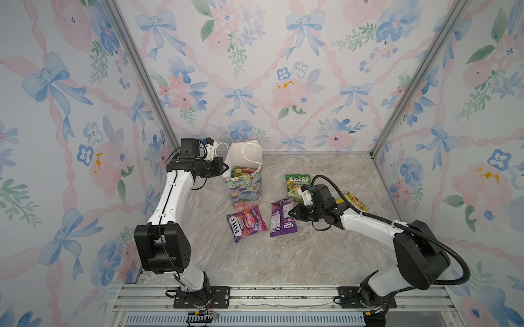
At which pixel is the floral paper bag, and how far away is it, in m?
(243, 165), 1.006 m
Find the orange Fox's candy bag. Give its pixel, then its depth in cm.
(236, 172), 98.1 cm
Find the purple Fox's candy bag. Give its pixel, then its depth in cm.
(247, 221), 91.2 cm
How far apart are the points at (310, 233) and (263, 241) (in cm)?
21.5
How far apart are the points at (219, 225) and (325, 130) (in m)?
0.764
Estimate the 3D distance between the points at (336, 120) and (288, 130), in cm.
26.0
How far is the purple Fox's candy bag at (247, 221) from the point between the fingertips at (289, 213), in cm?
19.2
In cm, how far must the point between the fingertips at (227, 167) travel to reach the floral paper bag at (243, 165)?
16.4
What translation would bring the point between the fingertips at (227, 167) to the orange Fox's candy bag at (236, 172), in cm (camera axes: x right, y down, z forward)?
1.8, 1.9, 13.1
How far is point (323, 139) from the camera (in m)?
1.189
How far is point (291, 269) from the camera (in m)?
0.822
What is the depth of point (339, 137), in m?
1.195
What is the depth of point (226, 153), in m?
0.853
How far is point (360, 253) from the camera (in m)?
0.864
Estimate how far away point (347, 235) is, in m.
0.912
